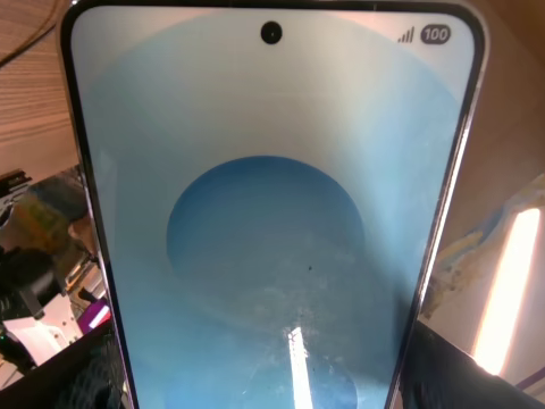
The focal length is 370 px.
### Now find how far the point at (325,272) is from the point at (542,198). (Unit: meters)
2.778 meters

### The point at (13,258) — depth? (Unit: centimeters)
44.2 centimeters

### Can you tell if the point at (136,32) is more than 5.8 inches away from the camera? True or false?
False

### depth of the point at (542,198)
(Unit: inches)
90.6 inches

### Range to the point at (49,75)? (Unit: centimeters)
42.2 centimeters

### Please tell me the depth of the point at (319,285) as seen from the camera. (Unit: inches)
3.2 inches

